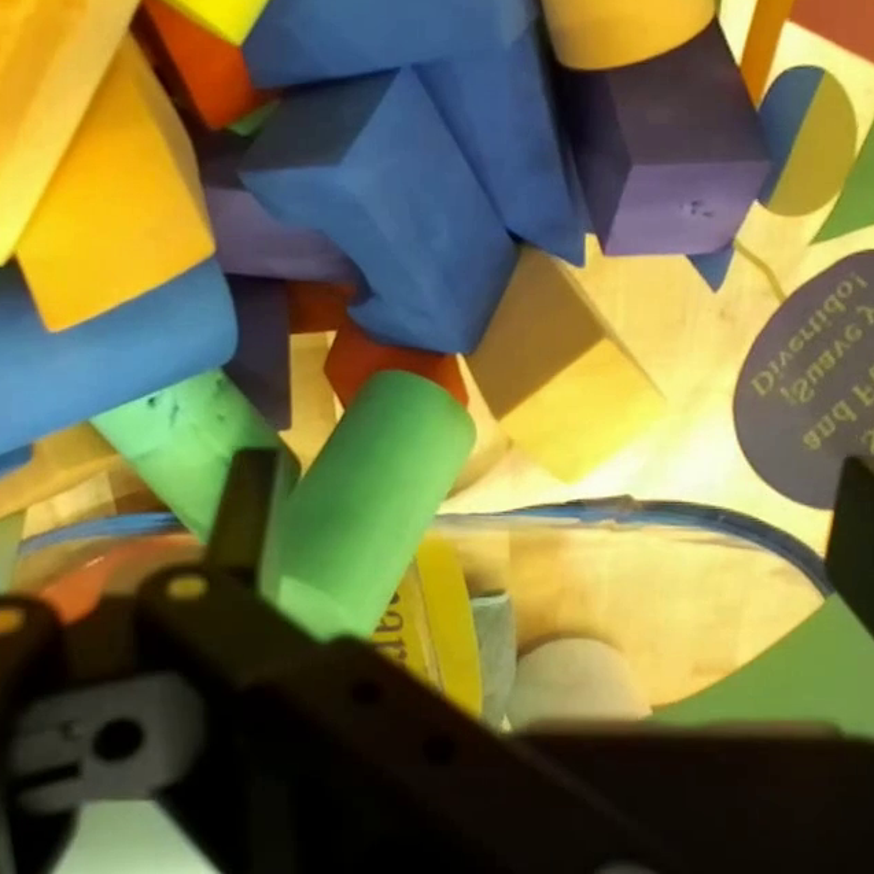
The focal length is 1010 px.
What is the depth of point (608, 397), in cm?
26.8
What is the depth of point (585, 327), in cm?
26.5
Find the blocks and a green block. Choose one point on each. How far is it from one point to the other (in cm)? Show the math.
Blocks: pixel (382, 202), depth ~ 24.8 cm
Green block: pixel (382, 491), depth ~ 27.0 cm
Difference across the image ~ 7.4 cm
Depth difference = 27.0 - 24.8 = 2.2 cm
Distance = sqrt(difference across the image**2 + depth difference**2) = sqrt(7.4**2 + 2.2**2) = 7.7 cm
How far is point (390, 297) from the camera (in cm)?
27.7
